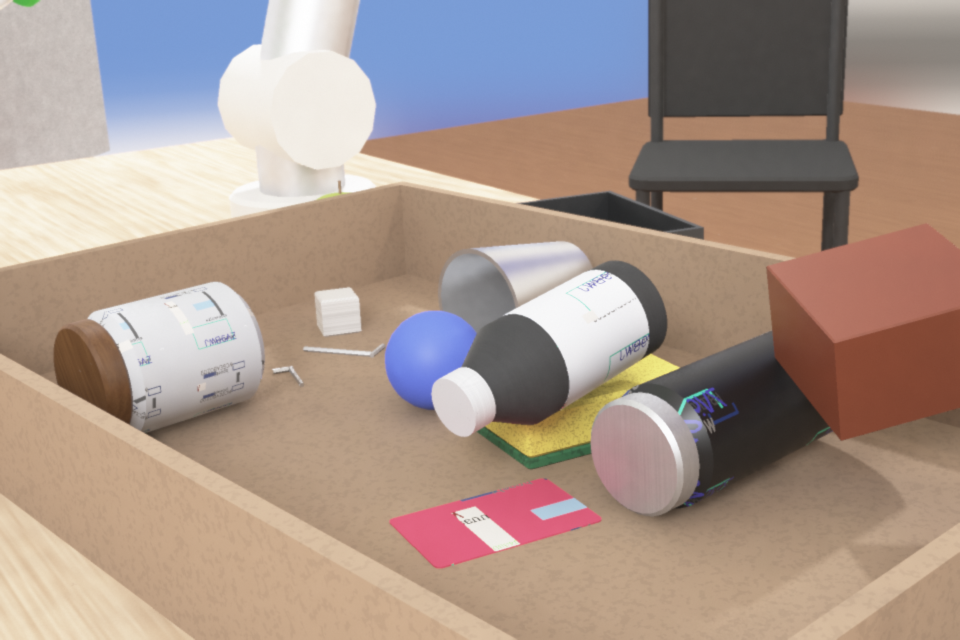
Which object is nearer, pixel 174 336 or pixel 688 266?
pixel 174 336

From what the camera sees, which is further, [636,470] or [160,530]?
[636,470]

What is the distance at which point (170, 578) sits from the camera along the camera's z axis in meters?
0.507

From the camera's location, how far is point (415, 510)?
598 millimetres

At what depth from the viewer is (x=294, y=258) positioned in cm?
91.9

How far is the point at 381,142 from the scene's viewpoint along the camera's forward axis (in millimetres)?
5650

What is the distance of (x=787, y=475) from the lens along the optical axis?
61.7 centimetres

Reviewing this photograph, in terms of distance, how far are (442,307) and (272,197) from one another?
15.44 inches

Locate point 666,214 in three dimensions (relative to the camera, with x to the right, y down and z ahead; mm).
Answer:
(145, -82, 977)

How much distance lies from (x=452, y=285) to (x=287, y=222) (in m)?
0.171

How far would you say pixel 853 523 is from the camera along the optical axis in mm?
567

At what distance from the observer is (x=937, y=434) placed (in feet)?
2.155

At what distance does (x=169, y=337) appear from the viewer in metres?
0.678

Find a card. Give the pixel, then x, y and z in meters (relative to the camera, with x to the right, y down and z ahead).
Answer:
(493,522), at (0.006, 0.094, 0.581)

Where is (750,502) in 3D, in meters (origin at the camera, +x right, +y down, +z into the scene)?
(0.128, 0.086, 0.591)

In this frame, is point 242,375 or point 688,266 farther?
point 688,266

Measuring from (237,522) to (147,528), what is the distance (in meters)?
0.080

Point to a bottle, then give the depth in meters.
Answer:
(554, 350), 0.593 meters

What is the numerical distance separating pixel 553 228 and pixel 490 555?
35.0cm
